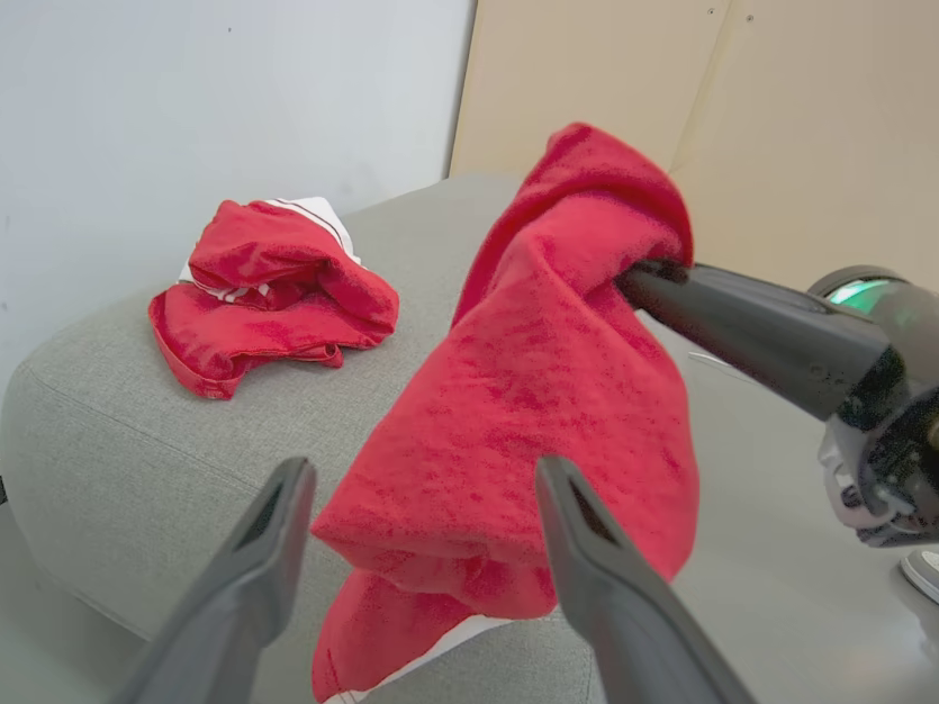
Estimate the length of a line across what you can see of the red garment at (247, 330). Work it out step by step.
True size ≈ 16.5 cm
Opposite edges: (191, 391), (336, 236)
Size in the image = √((336 - 191)² + (391 - 236)²) = 212 px
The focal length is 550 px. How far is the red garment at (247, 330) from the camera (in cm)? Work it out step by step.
Depth = focal length × true size / size in the image = 550 × 16.5 / 212 = 42.8 cm
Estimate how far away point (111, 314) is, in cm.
48.9
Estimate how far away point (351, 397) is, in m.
0.422
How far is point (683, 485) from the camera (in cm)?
14.3
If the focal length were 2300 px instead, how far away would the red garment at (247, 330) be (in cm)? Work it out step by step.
Depth = focal length × true size / size in the image = 2300 × 16.5 / 212 = 179.0 cm
